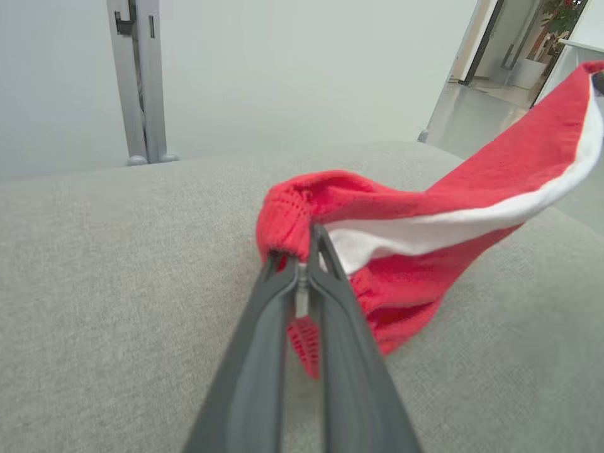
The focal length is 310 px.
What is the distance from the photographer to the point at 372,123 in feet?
3.18

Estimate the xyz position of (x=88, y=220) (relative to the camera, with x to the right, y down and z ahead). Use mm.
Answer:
(-187, -5, 260)

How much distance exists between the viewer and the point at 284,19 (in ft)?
2.06

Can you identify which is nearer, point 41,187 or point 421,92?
point 41,187

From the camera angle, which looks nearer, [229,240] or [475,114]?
[229,240]

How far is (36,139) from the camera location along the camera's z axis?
498 millimetres

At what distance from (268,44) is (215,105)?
17.1 centimetres

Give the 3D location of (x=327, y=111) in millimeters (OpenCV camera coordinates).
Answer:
(71, -317, 839)

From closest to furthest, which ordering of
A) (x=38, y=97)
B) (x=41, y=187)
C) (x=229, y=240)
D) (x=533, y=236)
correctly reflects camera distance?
(x=229, y=240) → (x=41, y=187) → (x=533, y=236) → (x=38, y=97)

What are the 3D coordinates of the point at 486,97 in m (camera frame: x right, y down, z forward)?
(2.251, -1.576, 3.719)

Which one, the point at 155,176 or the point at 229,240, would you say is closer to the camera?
the point at 229,240

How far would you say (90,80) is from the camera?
1.631 ft

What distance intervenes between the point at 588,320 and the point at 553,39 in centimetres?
505.9

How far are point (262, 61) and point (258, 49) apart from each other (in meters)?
0.03

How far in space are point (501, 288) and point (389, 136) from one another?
848 millimetres

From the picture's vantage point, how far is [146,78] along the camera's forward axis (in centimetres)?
54.8

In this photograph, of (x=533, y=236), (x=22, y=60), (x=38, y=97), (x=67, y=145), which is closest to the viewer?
(x=533, y=236)

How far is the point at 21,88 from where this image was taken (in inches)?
17.64

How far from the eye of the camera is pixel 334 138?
0.91 m

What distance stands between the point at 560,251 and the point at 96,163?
0.77 meters

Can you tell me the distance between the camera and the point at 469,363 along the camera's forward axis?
0.745ft

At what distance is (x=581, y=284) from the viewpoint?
0.34m

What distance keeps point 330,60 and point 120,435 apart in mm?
809
